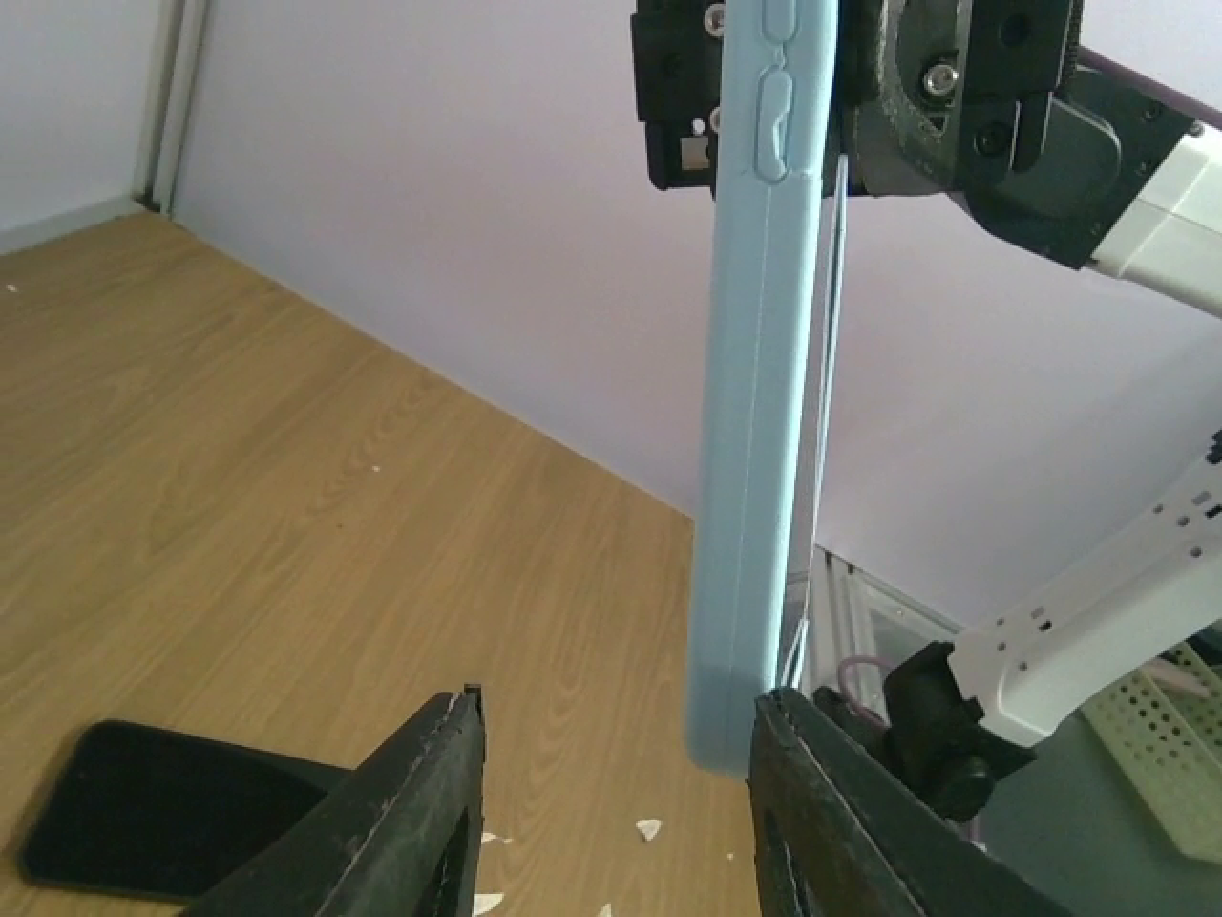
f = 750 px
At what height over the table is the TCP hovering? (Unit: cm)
31.5
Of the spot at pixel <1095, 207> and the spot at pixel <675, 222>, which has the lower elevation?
spot at pixel <675, 222>
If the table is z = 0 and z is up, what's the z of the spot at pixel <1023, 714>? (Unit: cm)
16.6
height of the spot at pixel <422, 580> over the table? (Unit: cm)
0.0
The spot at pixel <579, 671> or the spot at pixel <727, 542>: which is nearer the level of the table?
spot at pixel <579, 671>
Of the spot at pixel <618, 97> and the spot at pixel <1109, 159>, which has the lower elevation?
spot at pixel <618, 97>
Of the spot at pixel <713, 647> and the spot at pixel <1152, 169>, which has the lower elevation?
spot at pixel <713, 647>
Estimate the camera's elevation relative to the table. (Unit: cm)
38.9
